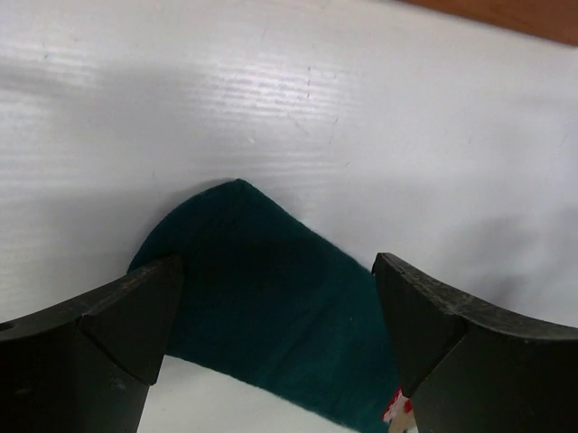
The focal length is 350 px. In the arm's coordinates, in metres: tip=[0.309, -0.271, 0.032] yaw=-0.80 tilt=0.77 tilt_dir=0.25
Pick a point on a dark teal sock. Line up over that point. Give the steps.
Dark teal sock: pixel (280, 313)
Where the gripper would land: (266, 251)
Error right in the picture: about 0.006 m
Error up in the picture: about -0.034 m
Picture right, in the arm's axes = (cos(yaw), sin(yaw)) = (cos(-0.80), sin(-0.80)) = (0.697, -0.717)
Picture up, in the arm's axes = (-sin(yaw), cos(yaw)) = (0.717, 0.697)
Move = error right * picture right + error up * picture up = 0.006 * (0.697, -0.717) + (-0.034) * (0.717, 0.697) = (-0.020, -0.028) m
New position = tip + move = (0.309, -0.271) + (-0.020, -0.028) = (0.289, -0.299) m
Distance to move = sqrt((-0.020)^2 + (-0.028)^2) = 0.034 m
Lined up before the move (within 0.02 m)? 0.034 >= 0.02, so no
